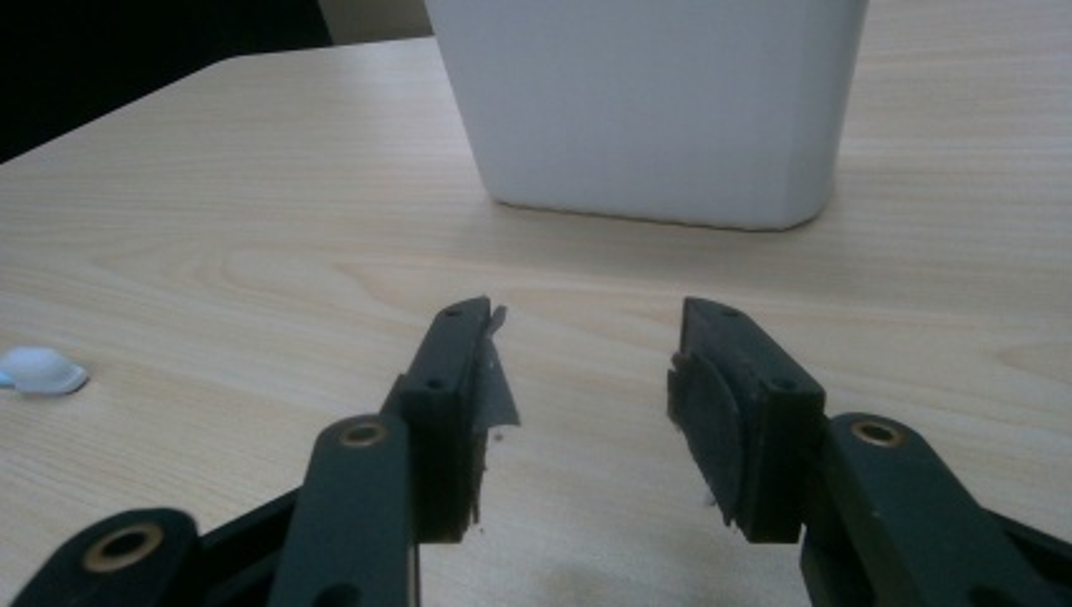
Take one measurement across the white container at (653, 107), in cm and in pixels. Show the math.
Physical span ≈ 13.6 cm
Opposite edges: (463, 115), (843, 115)
Span in pixels = 843 − 463 = 380 px
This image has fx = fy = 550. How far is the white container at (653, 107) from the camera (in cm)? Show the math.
Depth = focal length × physical span ÷ span in pixels = 550 × 13.6 ÷ 380 = 19.7 cm
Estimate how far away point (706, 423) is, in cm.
8.8
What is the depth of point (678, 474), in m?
0.136
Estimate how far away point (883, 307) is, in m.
0.163
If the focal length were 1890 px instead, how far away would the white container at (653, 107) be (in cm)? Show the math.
Depth = focal length × physical span ÷ span in pixels = 1890 × 13.6 ÷ 380 = 67.6 cm
